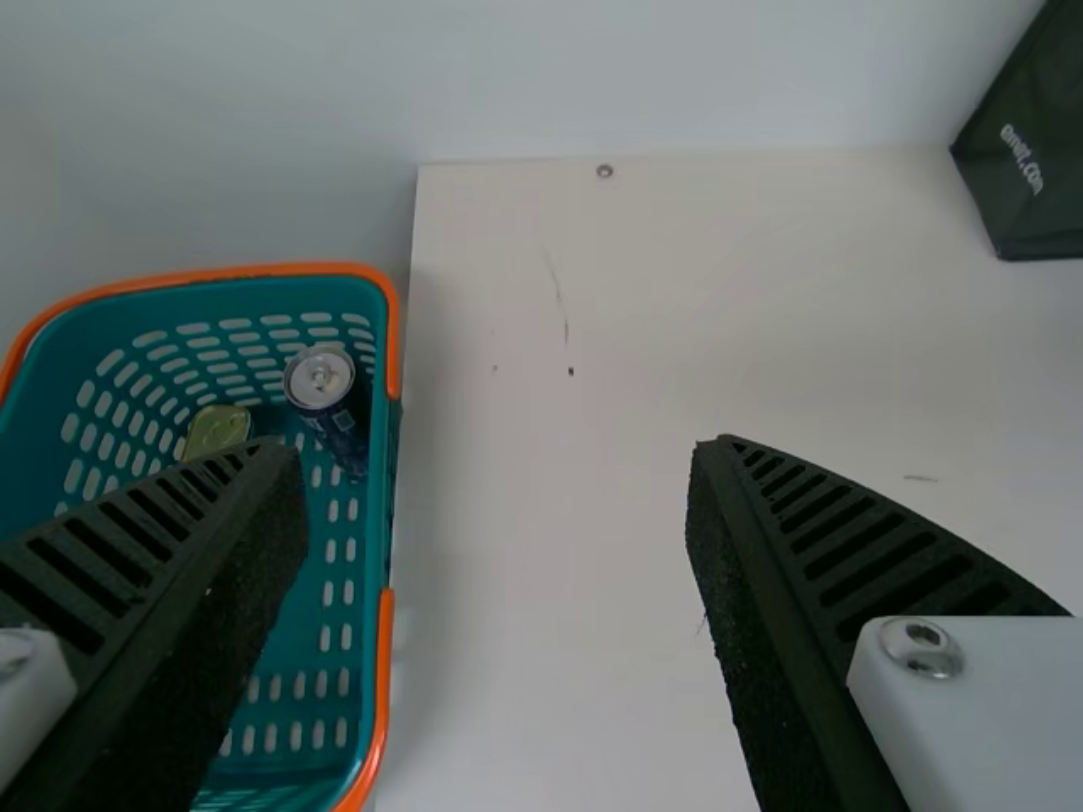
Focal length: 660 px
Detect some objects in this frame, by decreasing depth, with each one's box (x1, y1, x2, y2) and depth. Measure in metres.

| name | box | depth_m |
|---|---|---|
| black box | [951, 0, 1083, 261] | 0.512 |
| teal plastic basket | [0, 262, 399, 812] | 0.512 |
| dark blue can | [284, 345, 372, 479] | 0.487 |

